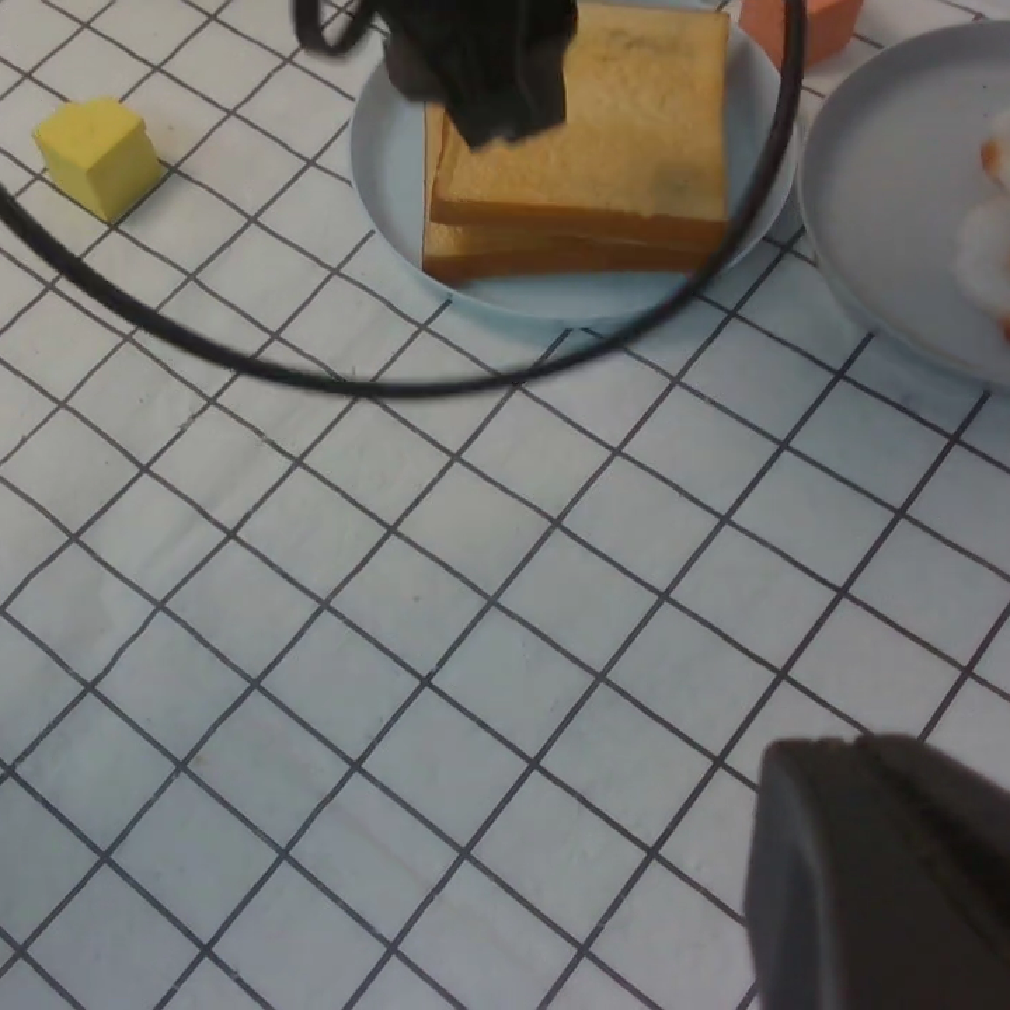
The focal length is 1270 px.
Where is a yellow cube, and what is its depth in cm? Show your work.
Position in the image: (94, 142)
Edge pixels: (59, 109), (141, 197)
Span in pixels = sqrt((141 - 59)^2 + (197 - 109)^2) = 120 px
Physical span ≈ 5.1 cm
Distance from the camera = focal length * physical span / span in pixels = 1270 * 5.1 / 120 = 54.0 cm
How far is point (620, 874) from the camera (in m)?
0.430
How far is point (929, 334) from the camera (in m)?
0.508
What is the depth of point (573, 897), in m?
0.429
